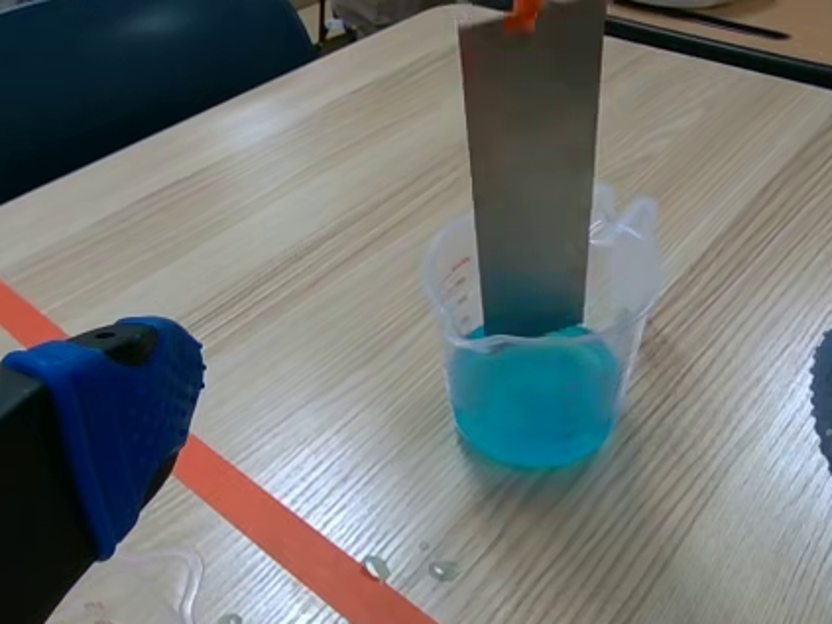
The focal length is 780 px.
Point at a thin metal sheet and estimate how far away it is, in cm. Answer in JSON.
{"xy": [530, 85], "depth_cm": 21.9}
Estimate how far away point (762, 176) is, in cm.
51.0
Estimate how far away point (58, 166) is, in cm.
60.3
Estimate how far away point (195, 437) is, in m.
0.359
